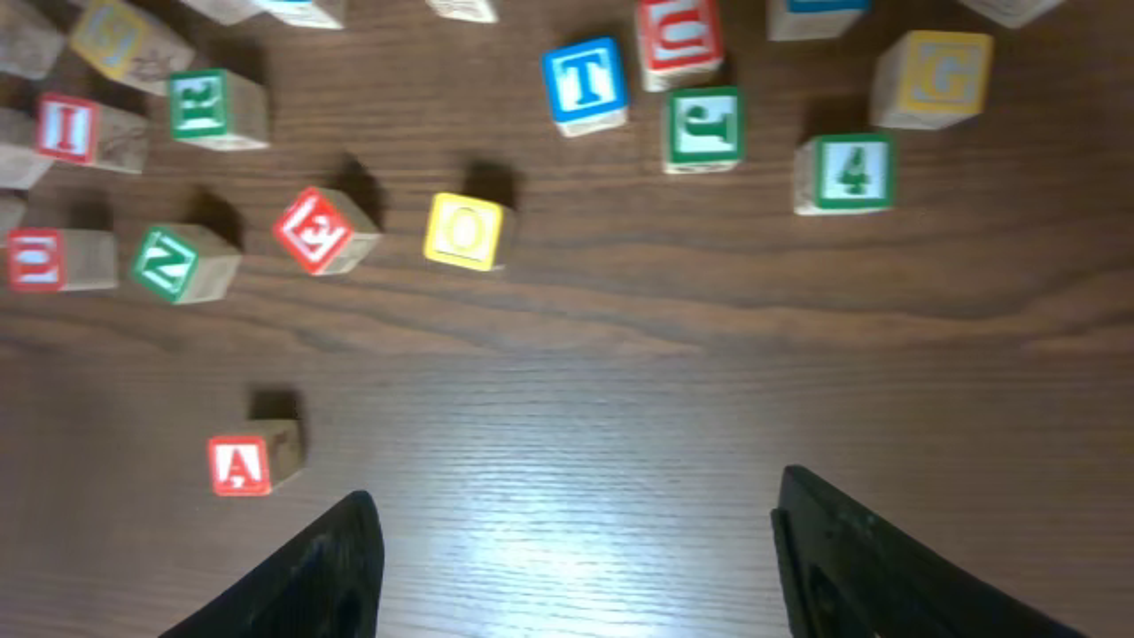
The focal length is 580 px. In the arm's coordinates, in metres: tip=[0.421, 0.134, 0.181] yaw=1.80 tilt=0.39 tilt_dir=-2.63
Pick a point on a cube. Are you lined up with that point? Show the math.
Cube: pixel (585, 78)
Spot straight below the gripper: (608, 368)
Error right in the image: about -0.009 m
Error up in the image: about 0.126 m
Image right, in the arm's axes = (cos(yaw), sin(yaw)) = (cos(1.80), sin(1.80)) = (-0.227, 0.974)
Image up, in the arm's axes = (-sin(yaw), cos(yaw)) = (-0.974, -0.227)
Move = error right * image right + error up * image up = -0.009 * (-0.227, 0.974) + 0.126 * (-0.974, -0.227) = (-0.121, -0.037) m
New position = tip + move = (0.421, 0.134) + (-0.121, -0.037) = (0.300, 0.097) m
Length of the move = sqrt((-0.121)^2 + (-0.037)^2) = 0.127 m
Lined up (within 0.02 m)? 0.127 >= 0.02, so no
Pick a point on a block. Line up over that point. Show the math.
Block: pixel (931, 77)
Spot straight below the gripper: (608, 368)
Error right in the image: about 0.127 m
Error up in the image: about 0.122 m
Image right, in the arm's axes = (cos(yaw), sin(yaw)) = (cos(1.80), sin(1.80)) = (-0.227, 0.974)
Image up, in the arm's axes = (-sin(yaw), cos(yaw)) = (-0.974, -0.227)
Move = error right * image right + error up * image up = 0.127 * (-0.227, 0.974) + 0.122 * (-0.974, -0.227) = (-0.148, 0.096) m
New position = tip + move = (0.421, 0.134) + (-0.148, 0.096) = (0.273, 0.230) m
Length of the move = sqrt((-0.148)^2 + 0.096^2) = 0.176 m
Lined up before the move (within 0.02 m)? 0.176 >= 0.02, so no
